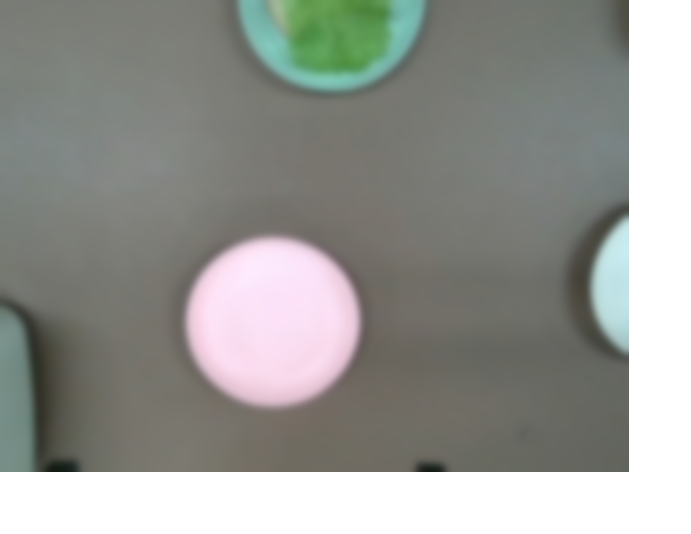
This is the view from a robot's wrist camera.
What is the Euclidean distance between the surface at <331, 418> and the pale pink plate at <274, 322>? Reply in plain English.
My estimate is 14.0 cm.
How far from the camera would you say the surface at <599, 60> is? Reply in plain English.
I'd say 66.7 cm.
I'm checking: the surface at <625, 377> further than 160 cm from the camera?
nope
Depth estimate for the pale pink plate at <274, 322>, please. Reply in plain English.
It's about 66.4 cm away.
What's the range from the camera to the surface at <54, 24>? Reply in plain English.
Around 62.6 cm.
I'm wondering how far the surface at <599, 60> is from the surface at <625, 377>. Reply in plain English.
I'd say 37.4 cm.
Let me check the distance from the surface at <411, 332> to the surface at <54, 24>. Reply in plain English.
Straight line: 53.4 cm.
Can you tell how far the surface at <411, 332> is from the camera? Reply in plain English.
It's roughly 67.6 cm from the lens.
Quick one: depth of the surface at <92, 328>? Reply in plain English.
Approximately 65.2 cm.
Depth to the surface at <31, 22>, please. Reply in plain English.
Around 62.4 cm.
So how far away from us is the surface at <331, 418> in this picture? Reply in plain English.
Approximately 67.8 cm.
